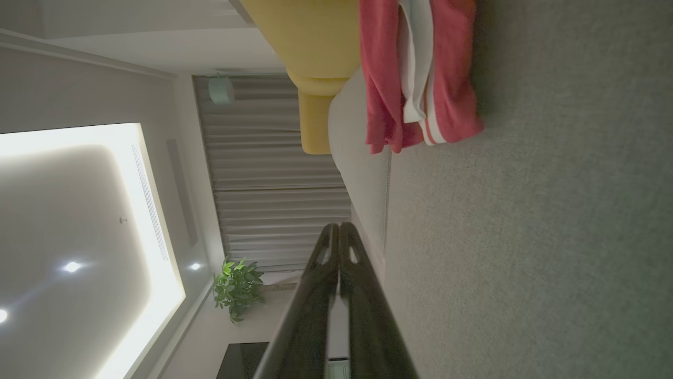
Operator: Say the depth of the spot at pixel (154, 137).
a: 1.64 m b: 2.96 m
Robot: b
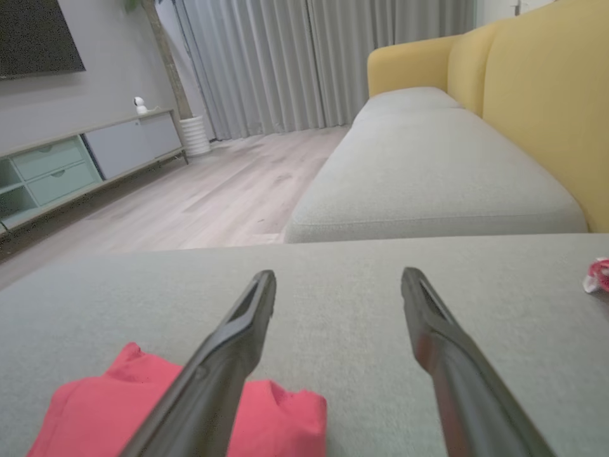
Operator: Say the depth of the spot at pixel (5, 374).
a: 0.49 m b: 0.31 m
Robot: b
